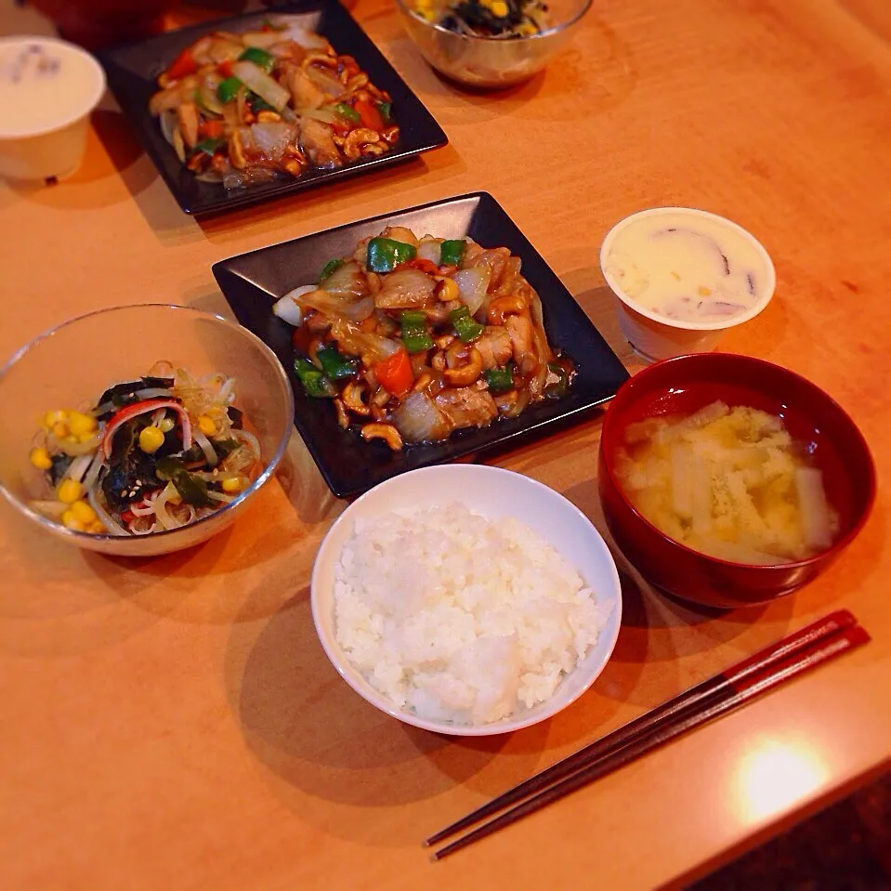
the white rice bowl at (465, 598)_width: 126 mm.
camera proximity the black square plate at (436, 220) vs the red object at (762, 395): The red object.
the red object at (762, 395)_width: 114 mm.
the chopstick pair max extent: 203 mm.
